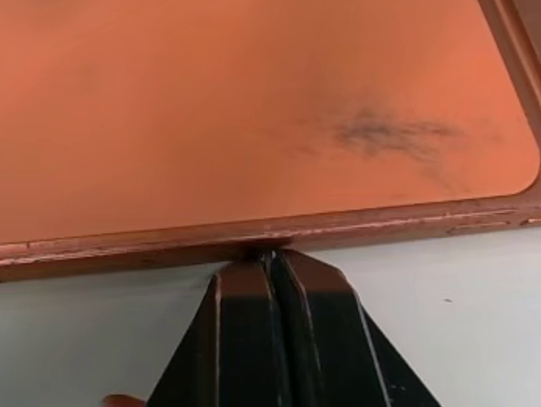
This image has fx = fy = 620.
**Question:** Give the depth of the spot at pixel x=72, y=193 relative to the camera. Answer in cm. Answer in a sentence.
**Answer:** The depth is 9.2 cm.

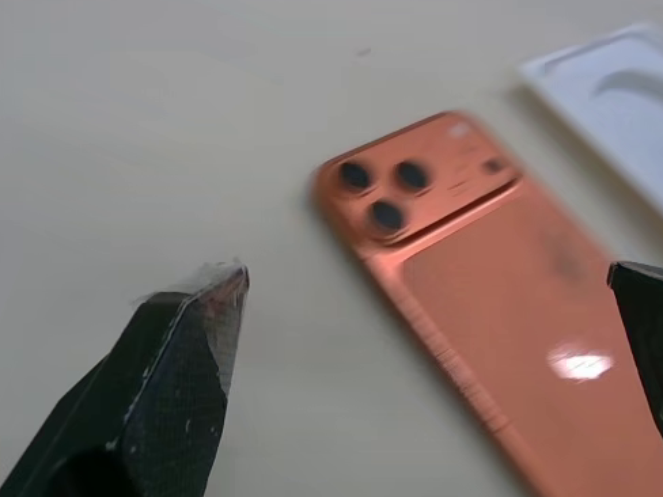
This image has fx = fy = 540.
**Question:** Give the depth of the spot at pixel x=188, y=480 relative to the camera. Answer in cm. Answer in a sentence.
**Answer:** The depth is 7.2 cm.

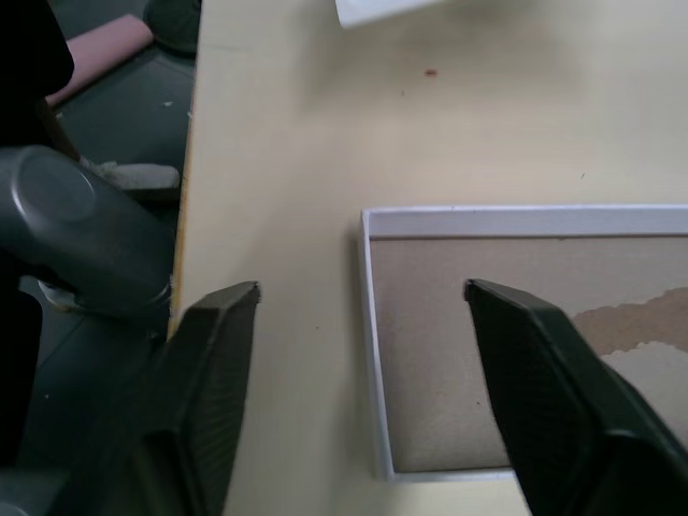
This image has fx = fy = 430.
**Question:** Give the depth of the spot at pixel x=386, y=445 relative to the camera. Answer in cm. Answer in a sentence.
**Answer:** The depth is 13.4 cm.

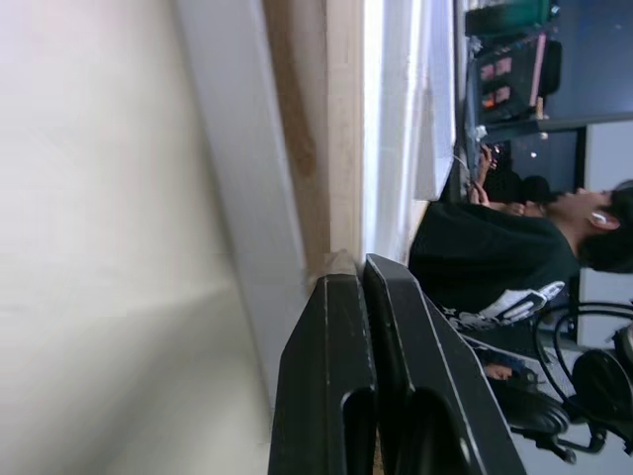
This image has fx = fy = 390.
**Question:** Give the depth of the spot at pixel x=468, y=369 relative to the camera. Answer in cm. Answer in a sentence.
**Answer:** The depth is 6.1 cm.

